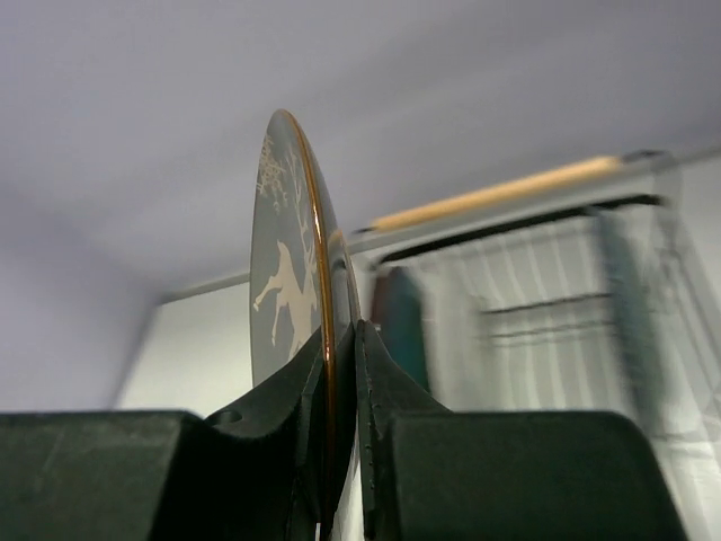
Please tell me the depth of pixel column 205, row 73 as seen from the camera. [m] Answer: 0.573
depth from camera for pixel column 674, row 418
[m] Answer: 0.427
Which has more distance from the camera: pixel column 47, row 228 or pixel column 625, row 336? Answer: pixel column 47, row 228
